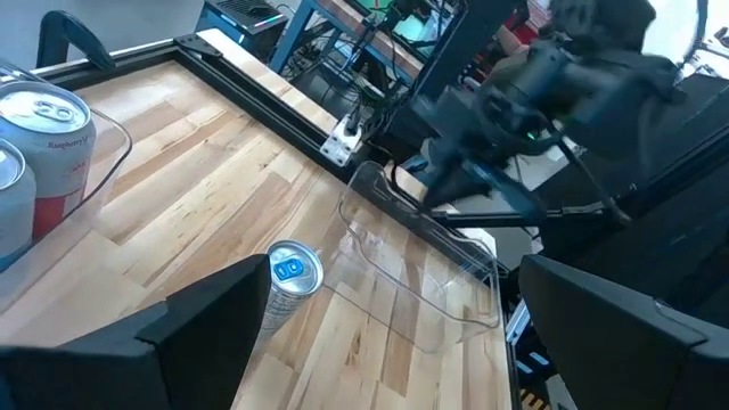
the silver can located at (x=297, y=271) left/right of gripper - left
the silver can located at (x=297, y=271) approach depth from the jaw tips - 166 mm
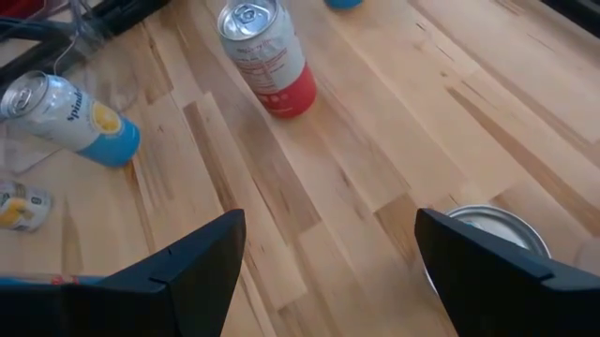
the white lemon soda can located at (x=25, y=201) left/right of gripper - left
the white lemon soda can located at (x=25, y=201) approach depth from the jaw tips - 231 mm
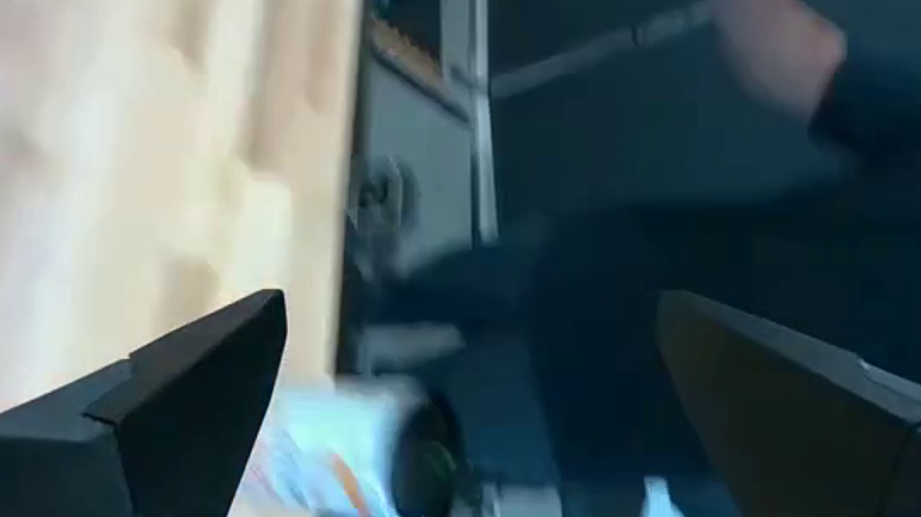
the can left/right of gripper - left
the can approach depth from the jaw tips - 79 mm
